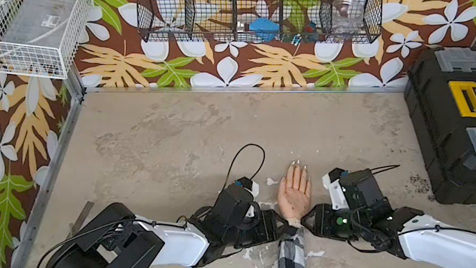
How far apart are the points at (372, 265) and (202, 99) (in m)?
0.660
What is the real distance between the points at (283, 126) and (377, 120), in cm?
27.7
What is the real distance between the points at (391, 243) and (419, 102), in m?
0.534
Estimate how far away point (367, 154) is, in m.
1.089
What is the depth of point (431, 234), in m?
0.591
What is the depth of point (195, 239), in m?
0.652
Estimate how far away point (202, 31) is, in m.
1.108
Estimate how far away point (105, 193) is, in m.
1.006
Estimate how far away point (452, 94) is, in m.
0.982
